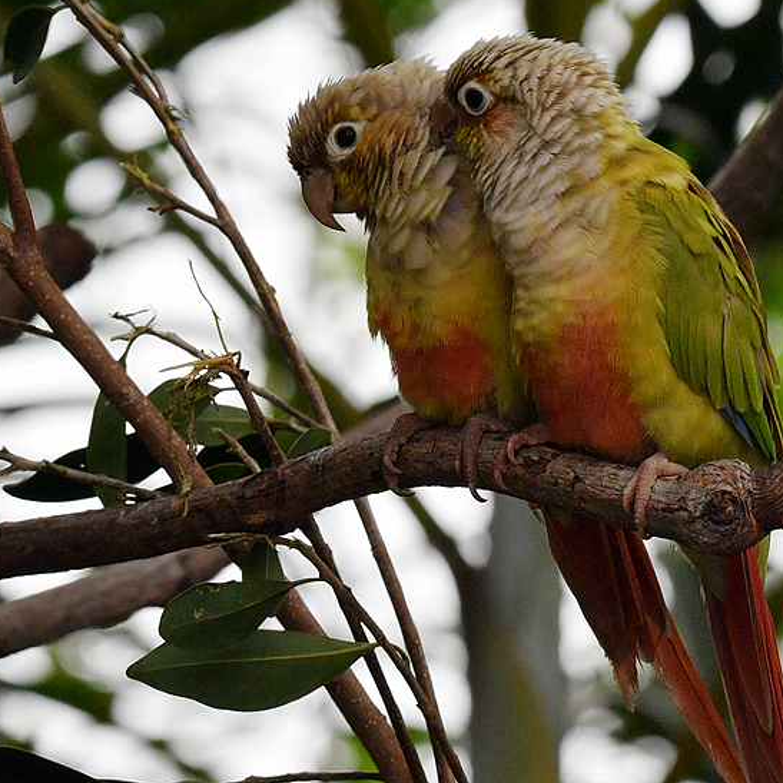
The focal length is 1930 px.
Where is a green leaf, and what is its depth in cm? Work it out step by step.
Pixel: (249, 669)
Endpoints: (132, 677), (372, 646)
Span in the image = √((372 − 132)² + (677 − 646)²) = 242 px
Real span ≈ 5.6 cm
Depth = focal length × real span / span in the image = 1930 × 5.6 / 242 = 44.7 cm
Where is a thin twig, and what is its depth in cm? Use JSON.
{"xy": [15, 457], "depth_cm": 45.1}
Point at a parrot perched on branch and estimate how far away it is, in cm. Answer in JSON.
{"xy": [473, 347], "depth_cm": 54.1}
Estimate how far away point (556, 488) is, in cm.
47.5
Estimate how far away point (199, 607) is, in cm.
44.6
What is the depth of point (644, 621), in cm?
54.9
